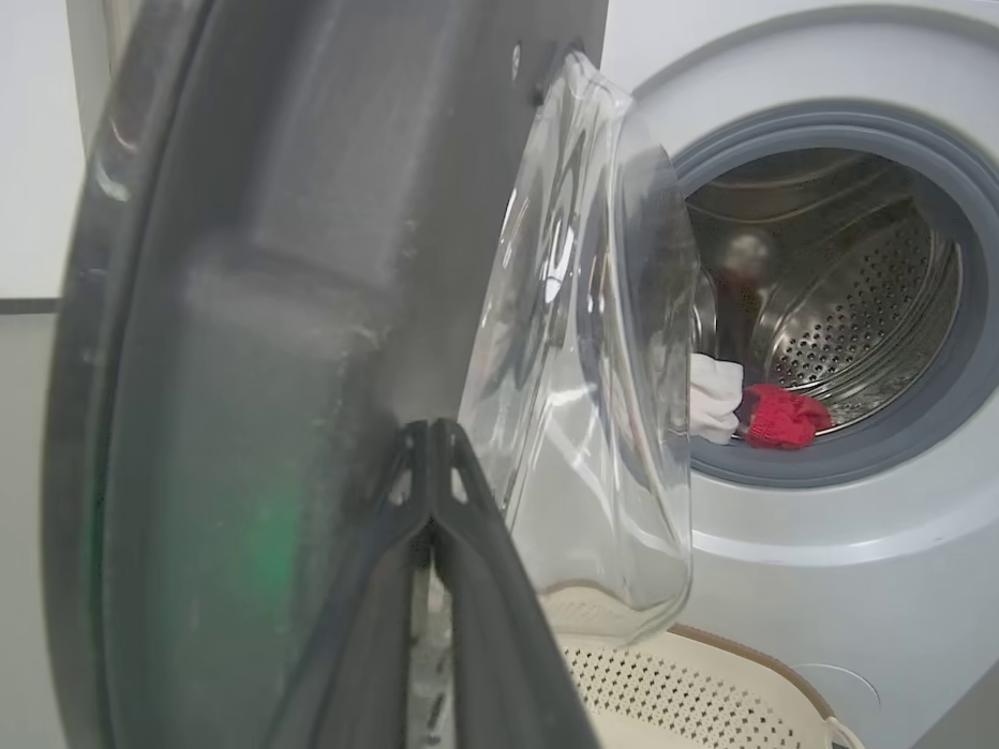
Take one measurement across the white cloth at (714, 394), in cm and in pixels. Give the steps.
Real span ≈ 8.9 cm
Endpoints: (712, 441), (717, 360)
Span in the image = sqrt((717 - 712)^2 + (441 - 360)^2) = 81 px
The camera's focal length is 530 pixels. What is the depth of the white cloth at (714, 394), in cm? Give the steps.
Depth = focal length * real span / span in the image = 530 * 8.9 / 81 = 58.2 cm
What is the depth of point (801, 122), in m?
0.40
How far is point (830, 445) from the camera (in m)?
0.50
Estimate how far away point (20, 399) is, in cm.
104.8
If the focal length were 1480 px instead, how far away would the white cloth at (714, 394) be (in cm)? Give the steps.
Depth = focal length * real span / span in the image = 1480 * 8.9 / 81 = 162.6 cm
